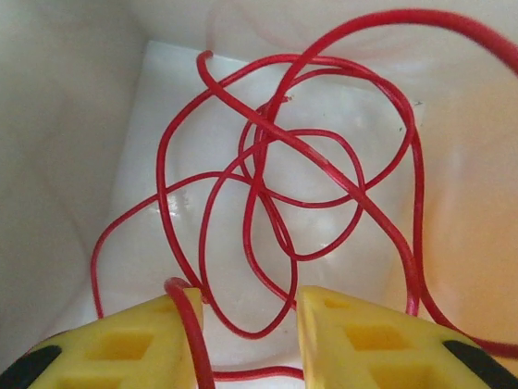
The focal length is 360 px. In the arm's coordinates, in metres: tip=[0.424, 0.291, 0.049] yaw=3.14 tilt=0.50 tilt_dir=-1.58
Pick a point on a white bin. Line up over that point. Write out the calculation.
White bin: pixel (75, 41)
Going straight down, the gripper lands at: (249, 278)
Gap right in the picture ≈ -0.035 m
Gap up in the picture ≈ 0.061 m
Picture right, in the arm's axes = (cos(yaw), sin(yaw)) = (cos(3.14), sin(3.14)) = (-1.000, 0.002)
Picture up, in the arm's axes = (-sin(yaw), cos(yaw)) = (-0.002, -1.000)
Move = gap right · picture right + gap up · picture up = -0.035 · (-1.000, 0.002) + 0.061 · (-0.002, -1.000) = (0.035, -0.061) m
New position = tip + move = (0.424, 0.291) + (0.035, -0.061) = (0.459, 0.230) m
Length of the move = √(0.035² + (-0.061)²) = 0.070 m
Lined up already (within 0.02 m)? 0.070 ≥ 0.02, so no
